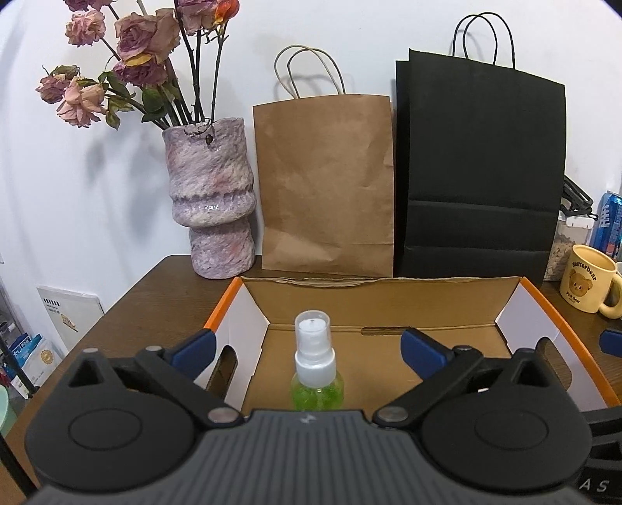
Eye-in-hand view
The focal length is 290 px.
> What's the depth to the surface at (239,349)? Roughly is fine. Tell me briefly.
About 26 cm from the camera.
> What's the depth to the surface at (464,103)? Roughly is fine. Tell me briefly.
About 29 cm from the camera.
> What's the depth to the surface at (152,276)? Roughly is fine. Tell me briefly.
About 47 cm from the camera.
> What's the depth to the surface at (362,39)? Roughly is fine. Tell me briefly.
About 35 cm from the camera.
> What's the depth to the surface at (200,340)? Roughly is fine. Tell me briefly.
About 12 cm from the camera.
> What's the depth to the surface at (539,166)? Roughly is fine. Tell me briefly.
About 30 cm from the camera.
